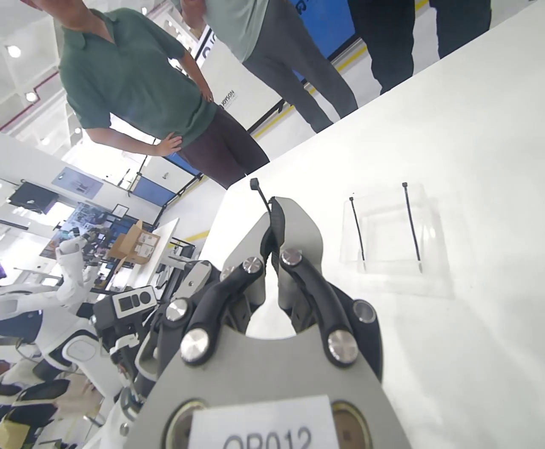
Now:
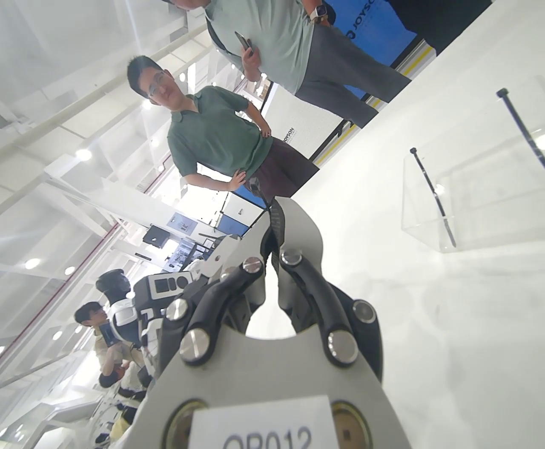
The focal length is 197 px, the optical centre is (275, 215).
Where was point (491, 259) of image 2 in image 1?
[383, 283]
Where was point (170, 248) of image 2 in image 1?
[59, 215]
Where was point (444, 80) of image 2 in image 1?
[375, 130]
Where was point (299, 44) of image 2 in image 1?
[252, 8]
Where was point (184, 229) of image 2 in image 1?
[81, 191]
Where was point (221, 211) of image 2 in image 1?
[139, 172]
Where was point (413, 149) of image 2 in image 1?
[351, 198]
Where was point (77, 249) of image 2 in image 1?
out of view
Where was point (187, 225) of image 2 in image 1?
[87, 186]
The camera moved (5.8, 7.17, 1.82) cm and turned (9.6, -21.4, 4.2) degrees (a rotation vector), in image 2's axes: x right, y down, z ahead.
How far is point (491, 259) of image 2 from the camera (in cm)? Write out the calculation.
Match in image 1: (383, 283)
Lens distortion: small
With the camera's turn undone = (383, 283) rotated by (-9.6, 21.4, -4.2) degrees = (541, 344)
Shift in y = 344 - 259 = 85 px
Pixels from centre = 344 - 215 = 129 px
Depth = (focal length * move down - pixels from centre * move ahead) / shift = (197 * 7.17 - 129 * 1.82) / 85 = (1412.49 - 234.78) / 85 = 1177.71 / 85 = 13.9 cm
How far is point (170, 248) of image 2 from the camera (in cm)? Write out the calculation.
Match in image 1: (59, 215)
Lens distortion: too large to triangulate
Depth by eye ~ 367.5 cm
